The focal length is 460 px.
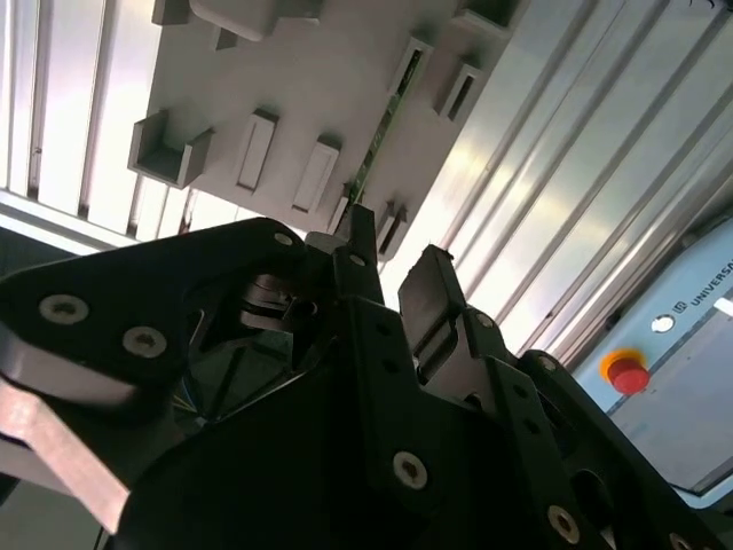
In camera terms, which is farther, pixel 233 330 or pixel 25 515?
pixel 25 515

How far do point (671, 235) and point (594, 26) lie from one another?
0.573 ft

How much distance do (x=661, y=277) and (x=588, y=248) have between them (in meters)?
0.06

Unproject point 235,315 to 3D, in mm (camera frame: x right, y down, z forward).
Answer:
(-31, 10, 108)

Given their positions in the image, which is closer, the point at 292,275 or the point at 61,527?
the point at 292,275

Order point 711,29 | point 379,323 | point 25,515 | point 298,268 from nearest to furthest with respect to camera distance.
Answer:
point 379,323, point 298,268, point 711,29, point 25,515

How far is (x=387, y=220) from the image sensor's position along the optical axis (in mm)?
327

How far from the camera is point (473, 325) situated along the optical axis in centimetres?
12.0

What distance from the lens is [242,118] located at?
31.5 centimetres

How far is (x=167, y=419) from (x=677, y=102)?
36.8cm

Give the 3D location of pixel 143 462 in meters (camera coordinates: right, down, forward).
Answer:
(-0.032, 0.027, 0.064)

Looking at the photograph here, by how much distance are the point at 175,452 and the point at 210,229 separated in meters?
0.05

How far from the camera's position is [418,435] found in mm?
72

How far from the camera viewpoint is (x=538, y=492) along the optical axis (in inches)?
2.78

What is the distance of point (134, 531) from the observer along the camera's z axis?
2.02 inches

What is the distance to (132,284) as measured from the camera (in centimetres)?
7.9

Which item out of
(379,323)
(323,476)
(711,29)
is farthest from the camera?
(711,29)

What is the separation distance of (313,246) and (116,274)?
55mm

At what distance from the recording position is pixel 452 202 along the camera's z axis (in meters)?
0.35

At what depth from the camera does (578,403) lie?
0.11 meters

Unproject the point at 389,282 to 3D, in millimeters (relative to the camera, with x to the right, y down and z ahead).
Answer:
(21, 9, 390)

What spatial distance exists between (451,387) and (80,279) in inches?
3.22

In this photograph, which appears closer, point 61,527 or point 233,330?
point 233,330
